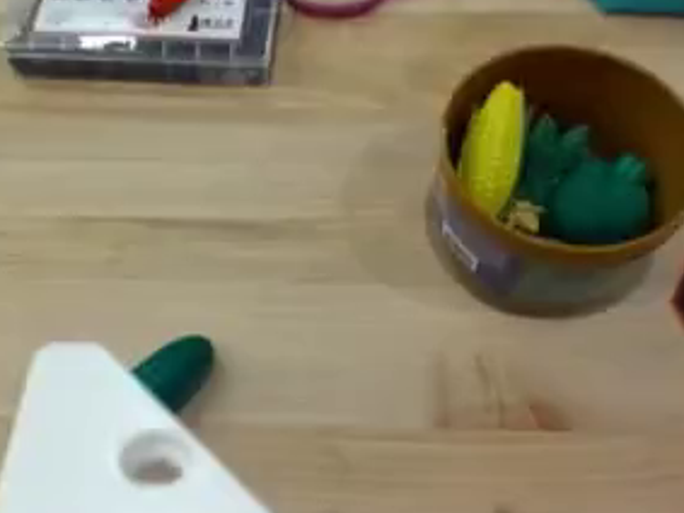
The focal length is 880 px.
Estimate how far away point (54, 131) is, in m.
0.648
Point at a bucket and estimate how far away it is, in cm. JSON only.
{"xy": [532, 272], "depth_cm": 47.3}
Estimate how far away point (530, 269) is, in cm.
47.0
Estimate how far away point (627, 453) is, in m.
0.487
